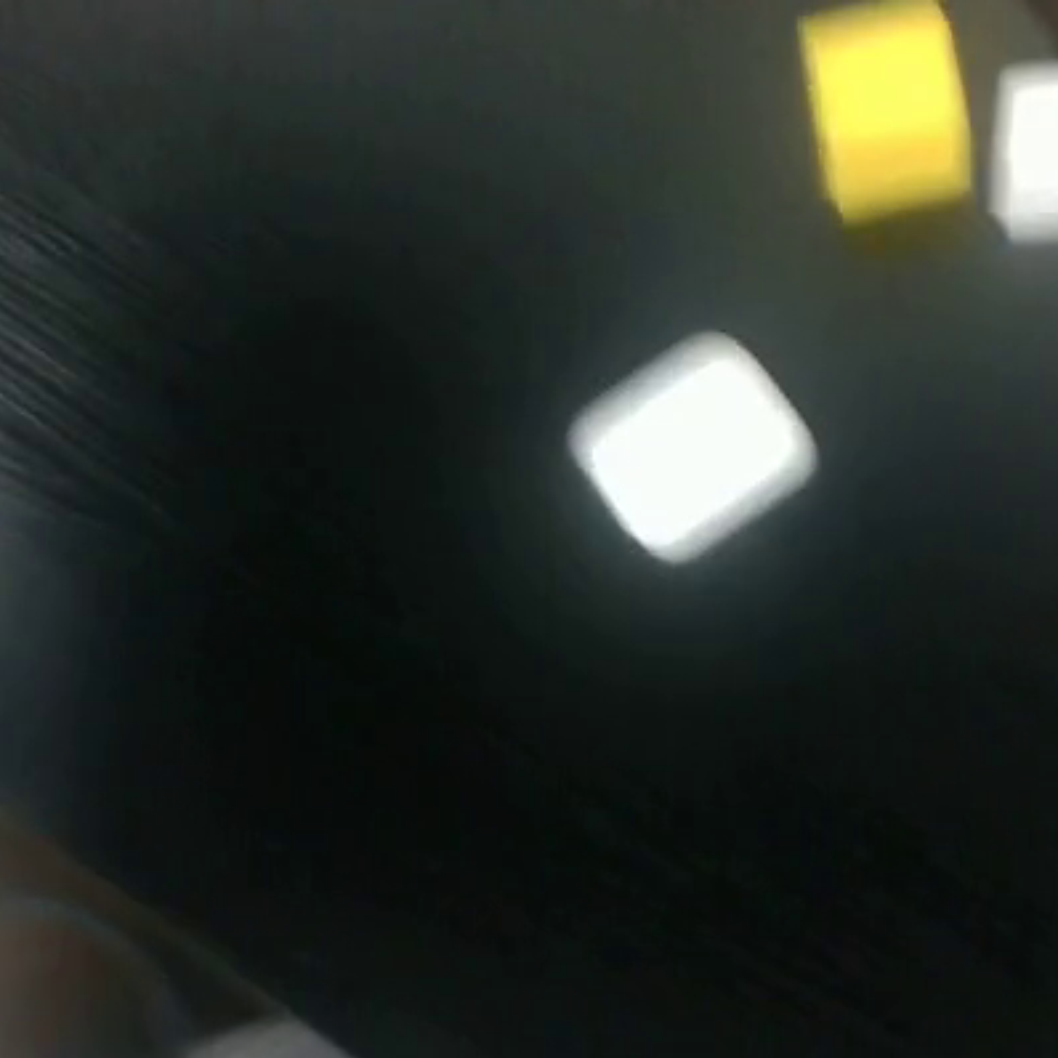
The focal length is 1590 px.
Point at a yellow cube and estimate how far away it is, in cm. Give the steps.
Location: (891, 120)
Opposite edges: (814, 120), (963, 95)
Apparent size = √((963 − 814)² + (120 − 95)²) = 151 px
True size ≈ 3.7 cm
Depth = focal length × true size / apparent size = 1590 × 3.7 / 151 = 39.0 cm
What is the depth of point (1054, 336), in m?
0.414
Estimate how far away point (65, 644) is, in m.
0.445
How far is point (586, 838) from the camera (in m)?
0.406
